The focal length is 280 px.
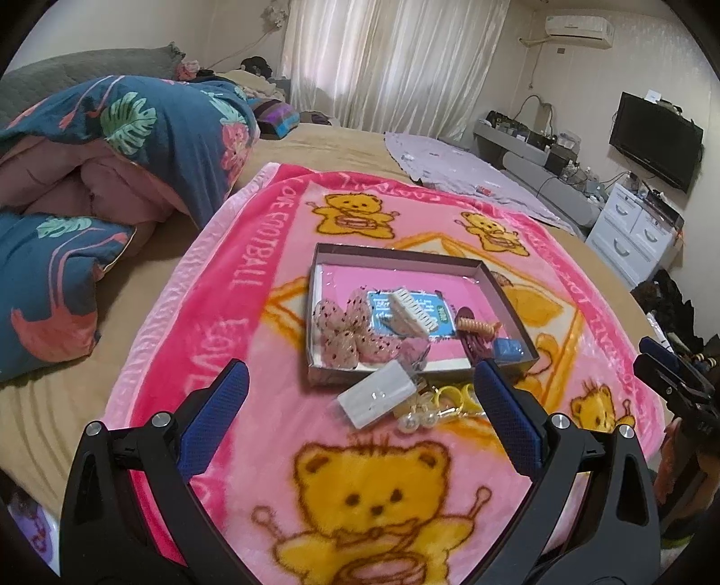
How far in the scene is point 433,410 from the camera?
26.0 centimetres

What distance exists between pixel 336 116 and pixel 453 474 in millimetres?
2849

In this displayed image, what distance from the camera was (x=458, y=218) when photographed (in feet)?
2.30

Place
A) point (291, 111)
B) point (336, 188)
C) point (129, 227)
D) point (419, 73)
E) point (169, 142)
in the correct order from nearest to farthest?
point (169, 142), point (129, 227), point (336, 188), point (291, 111), point (419, 73)

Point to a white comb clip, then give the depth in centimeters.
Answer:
(412, 311), 34.3 centimeters

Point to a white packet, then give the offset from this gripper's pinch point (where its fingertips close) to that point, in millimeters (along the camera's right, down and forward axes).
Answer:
(376, 395), offset (17, 70, 122)

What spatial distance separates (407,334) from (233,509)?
29.0 centimetres

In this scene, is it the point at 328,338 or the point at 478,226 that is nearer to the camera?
the point at 328,338

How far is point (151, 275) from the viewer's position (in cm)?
37.4

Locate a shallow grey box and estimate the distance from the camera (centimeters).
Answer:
(396, 254), 45.8 centimeters

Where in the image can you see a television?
(655, 135)

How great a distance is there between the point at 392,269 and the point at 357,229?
136 mm

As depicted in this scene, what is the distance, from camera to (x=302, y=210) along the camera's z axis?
574 mm

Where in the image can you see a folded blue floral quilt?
(116, 145)

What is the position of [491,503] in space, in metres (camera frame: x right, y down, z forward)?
(0.133, 0.219, 0.191)

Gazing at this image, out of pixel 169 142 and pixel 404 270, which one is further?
pixel 404 270

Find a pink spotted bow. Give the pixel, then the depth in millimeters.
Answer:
[349,331], 311 millimeters

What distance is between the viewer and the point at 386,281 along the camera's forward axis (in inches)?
17.39

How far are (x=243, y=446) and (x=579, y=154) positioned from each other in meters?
2.76

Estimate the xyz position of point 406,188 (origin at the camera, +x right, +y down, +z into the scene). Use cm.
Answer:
(13.7, -28.6, 76.5)

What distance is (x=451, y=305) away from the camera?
0.42m

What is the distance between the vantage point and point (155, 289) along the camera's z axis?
35.5 centimetres

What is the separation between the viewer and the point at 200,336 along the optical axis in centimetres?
30.1
